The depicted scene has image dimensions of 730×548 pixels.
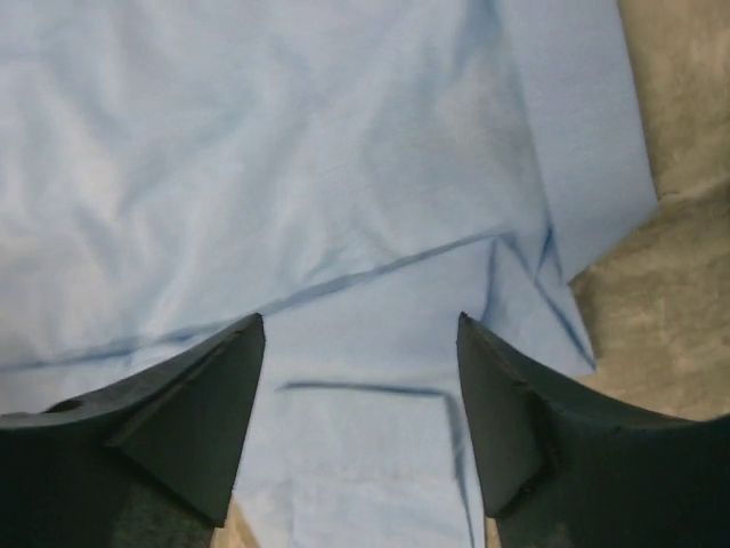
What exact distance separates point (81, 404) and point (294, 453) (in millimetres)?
234

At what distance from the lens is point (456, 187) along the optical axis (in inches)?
8.48

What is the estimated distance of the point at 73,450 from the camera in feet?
0.188

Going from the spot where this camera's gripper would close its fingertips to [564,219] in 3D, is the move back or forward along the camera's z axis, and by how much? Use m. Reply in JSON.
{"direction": "forward", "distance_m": 0.038}

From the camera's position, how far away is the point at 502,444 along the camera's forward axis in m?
0.096

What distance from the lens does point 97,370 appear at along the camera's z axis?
1.043ft

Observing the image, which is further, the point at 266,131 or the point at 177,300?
the point at 177,300

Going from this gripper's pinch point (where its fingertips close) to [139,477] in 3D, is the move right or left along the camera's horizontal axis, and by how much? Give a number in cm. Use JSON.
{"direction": "left", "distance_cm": 3.3}

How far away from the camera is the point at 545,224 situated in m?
0.206

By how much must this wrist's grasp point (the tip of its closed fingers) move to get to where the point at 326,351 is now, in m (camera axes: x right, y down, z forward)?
(-0.022, 0.028, 0.114)

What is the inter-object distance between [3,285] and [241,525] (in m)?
0.253

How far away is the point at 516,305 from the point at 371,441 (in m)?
0.122

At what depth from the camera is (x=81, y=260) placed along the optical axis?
11.75 inches

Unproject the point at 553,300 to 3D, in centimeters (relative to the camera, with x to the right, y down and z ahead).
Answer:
(8.3, 1.3, 20.5)

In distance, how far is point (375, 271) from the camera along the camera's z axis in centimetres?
24.0

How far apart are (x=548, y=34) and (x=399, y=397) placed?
0.191m

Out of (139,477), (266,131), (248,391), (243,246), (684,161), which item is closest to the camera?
(139,477)

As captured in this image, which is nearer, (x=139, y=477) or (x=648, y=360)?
(x=139, y=477)

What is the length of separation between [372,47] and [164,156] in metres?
0.137

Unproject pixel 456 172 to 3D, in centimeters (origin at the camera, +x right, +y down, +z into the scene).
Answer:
(3.9, -4.7, 21.4)

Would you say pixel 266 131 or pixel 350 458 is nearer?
pixel 266 131

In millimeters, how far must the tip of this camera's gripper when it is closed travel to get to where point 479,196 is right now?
101

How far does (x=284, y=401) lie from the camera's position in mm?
282

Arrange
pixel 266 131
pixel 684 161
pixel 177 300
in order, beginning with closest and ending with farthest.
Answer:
pixel 684 161, pixel 266 131, pixel 177 300

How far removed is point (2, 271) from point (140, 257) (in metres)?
0.138

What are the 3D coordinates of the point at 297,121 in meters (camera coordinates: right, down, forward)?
(-0.040, -0.078, 0.232)

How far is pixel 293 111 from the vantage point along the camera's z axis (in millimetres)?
231
